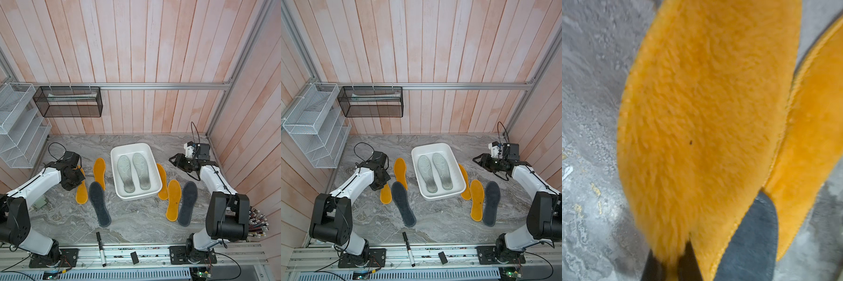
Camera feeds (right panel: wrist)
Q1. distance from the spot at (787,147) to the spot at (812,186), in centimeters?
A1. approx 3.9 cm

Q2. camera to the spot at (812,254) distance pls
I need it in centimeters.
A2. It's 21.7 cm away.

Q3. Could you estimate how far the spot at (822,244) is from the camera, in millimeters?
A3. I'd estimate 217 mm.

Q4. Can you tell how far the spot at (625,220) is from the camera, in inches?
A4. I'd say 6.0 in.

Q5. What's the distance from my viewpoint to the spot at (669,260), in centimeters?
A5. The depth is 7.5 cm.

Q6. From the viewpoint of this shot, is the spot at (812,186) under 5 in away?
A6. no

